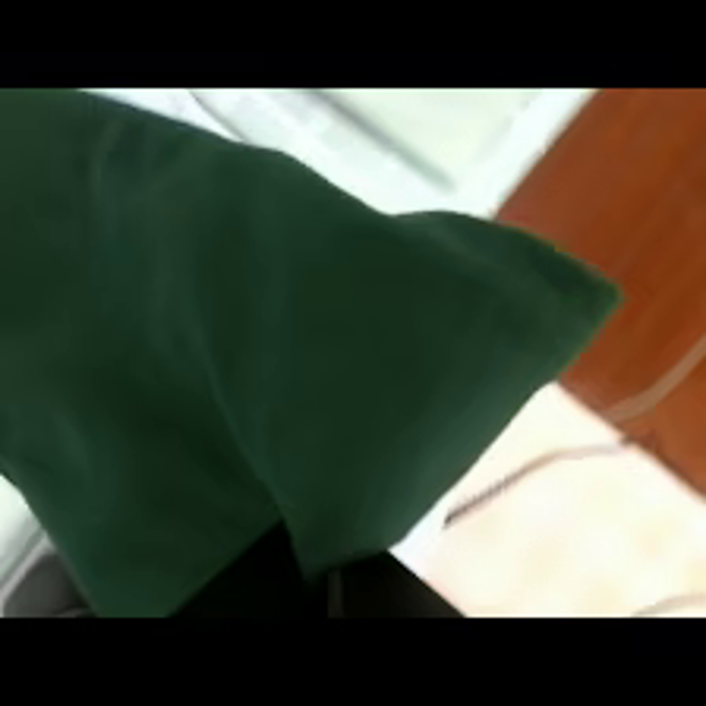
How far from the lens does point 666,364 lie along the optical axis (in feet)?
1.832

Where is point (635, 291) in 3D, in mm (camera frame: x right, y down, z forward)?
(243, -75, 535)

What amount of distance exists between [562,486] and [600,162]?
23.7cm

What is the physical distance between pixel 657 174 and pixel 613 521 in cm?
26.5

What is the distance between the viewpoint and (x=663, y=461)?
1.900 ft

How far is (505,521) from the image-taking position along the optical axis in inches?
21.33

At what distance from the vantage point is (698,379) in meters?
0.571

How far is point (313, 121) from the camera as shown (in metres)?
0.427

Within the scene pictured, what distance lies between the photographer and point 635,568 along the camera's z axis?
59.3cm

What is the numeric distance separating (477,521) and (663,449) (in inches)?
6.74

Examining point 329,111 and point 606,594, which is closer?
point 329,111

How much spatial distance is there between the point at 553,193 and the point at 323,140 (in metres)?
0.173

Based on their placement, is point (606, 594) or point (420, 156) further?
point (606, 594)

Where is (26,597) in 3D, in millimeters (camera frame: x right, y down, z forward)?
(-166, 121, 431)

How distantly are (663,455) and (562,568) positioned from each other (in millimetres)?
122

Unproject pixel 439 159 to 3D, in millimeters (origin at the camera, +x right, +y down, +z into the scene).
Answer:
(84, -148, 458)

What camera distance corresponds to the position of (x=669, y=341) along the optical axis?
0.555 m

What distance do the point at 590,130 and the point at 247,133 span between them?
244 millimetres

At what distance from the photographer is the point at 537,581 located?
563 millimetres

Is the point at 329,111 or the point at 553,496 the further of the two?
the point at 553,496

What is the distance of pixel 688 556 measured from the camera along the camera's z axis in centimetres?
60.9
